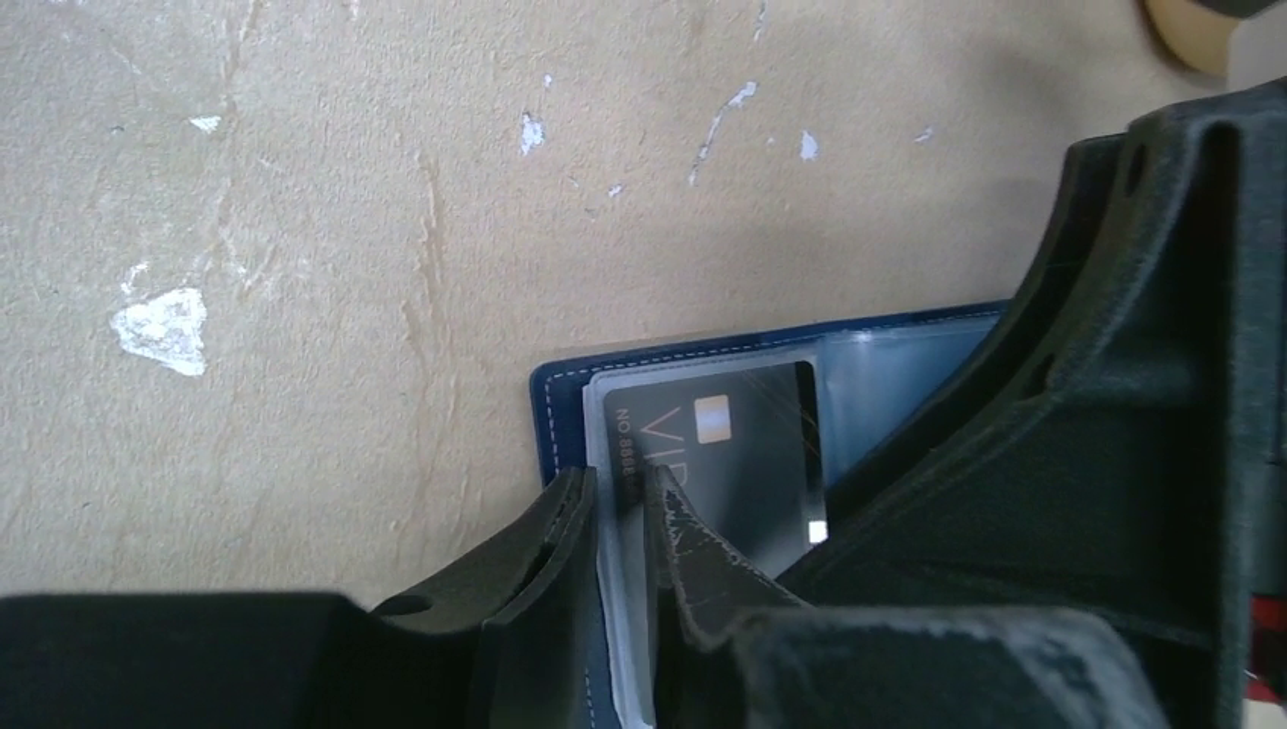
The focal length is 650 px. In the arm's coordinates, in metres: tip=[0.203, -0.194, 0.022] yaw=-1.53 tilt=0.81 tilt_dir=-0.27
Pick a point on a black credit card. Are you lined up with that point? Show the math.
Black credit card: pixel (721, 426)
Spot straight below the gripper: (610, 473)
Offset right in the image ≈ 0.027 m
Offset up in the image ≈ 0.010 m
Image right, in the arm's axes = (cos(yaw), sin(yaw)) = (cos(-1.53), sin(-1.53)) = (0.041, -0.999)
Image up, in the arm's axes = (-sin(yaw), cos(yaw)) = (0.999, 0.041)
Move = offset right × image right + offset up × image up = 0.027 × (0.041, -0.999) + 0.010 × (0.999, 0.041) = (0.011, -0.027) m
Target = tip + move = (0.203, -0.194) + (0.011, -0.027) = (0.214, -0.221) m
Length of the move = √(0.011² + (-0.027)²) = 0.029 m
Lined up (within 0.02 m)? 0.029 ≥ 0.02, so no
